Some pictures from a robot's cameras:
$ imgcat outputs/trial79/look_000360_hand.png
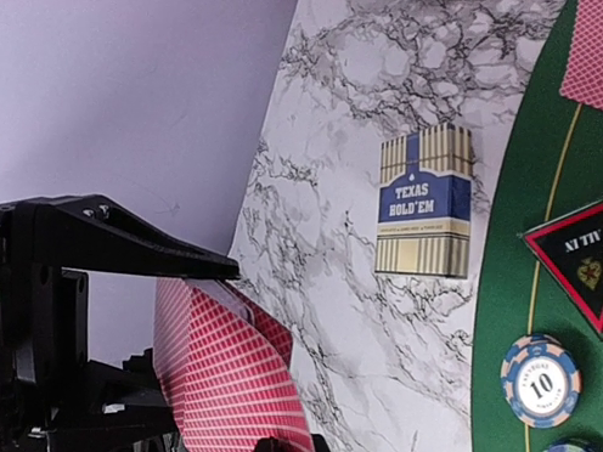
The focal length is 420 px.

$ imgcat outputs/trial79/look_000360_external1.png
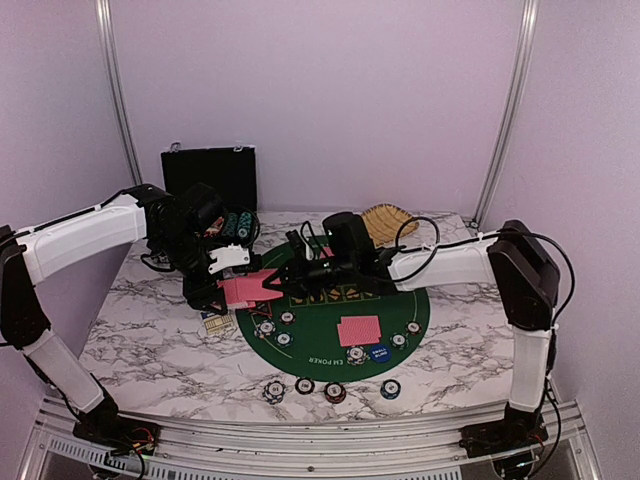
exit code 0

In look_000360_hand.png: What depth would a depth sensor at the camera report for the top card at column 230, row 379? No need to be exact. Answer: about 12 centimetres
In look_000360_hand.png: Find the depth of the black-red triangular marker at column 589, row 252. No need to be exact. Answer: about 15 centimetres
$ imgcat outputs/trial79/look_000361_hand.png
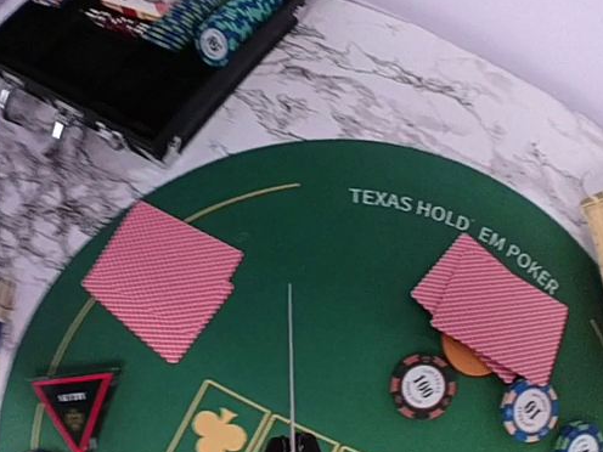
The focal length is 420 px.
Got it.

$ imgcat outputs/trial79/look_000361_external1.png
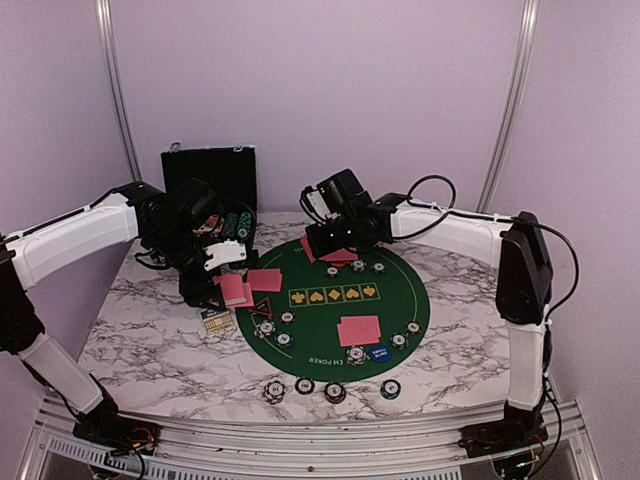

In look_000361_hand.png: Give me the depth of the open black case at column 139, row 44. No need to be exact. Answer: about 33 centimetres
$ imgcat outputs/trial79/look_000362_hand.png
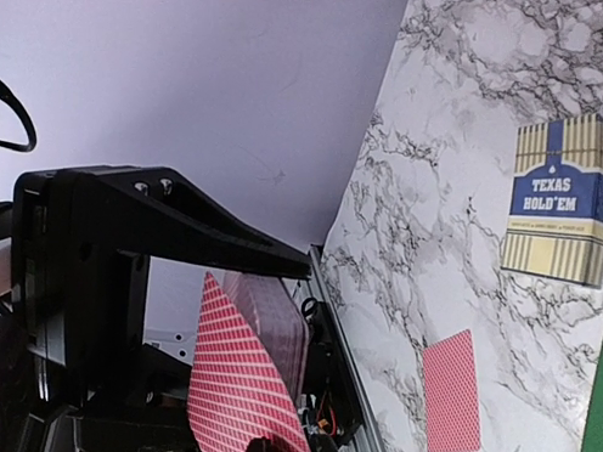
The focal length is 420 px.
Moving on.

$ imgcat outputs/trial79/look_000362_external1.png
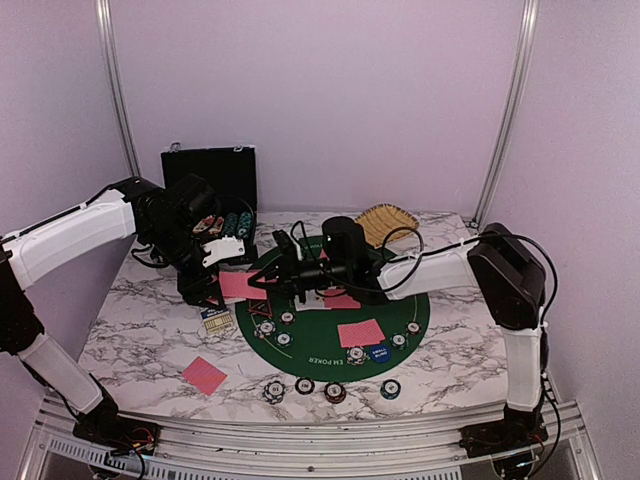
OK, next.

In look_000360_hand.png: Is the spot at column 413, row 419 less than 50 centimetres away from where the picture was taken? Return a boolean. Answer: true
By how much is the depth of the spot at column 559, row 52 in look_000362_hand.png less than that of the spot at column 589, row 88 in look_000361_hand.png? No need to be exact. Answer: 9 centimetres
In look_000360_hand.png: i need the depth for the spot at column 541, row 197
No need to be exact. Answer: about 19 centimetres
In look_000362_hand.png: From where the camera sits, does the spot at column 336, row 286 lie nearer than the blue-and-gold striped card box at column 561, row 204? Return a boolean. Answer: false
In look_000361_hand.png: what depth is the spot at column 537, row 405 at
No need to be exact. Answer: about 22 centimetres
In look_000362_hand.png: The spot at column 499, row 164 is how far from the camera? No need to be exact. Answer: about 28 centimetres
